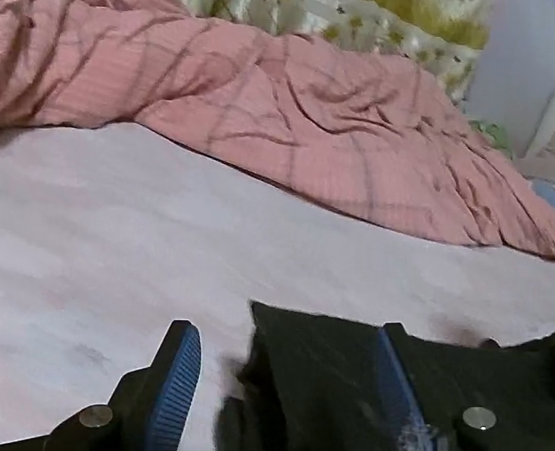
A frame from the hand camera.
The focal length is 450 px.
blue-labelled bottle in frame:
no
estimated depth of the crumpled pink quilt @ <111, 60>:
544 mm
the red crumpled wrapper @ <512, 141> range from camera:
not in frame
depth order the point at <441, 314> vs the point at <362, 17> - farther:
the point at <362, 17>
the point at <535, 121> vs the point at <358, 212> nearer camera:
the point at <358, 212>
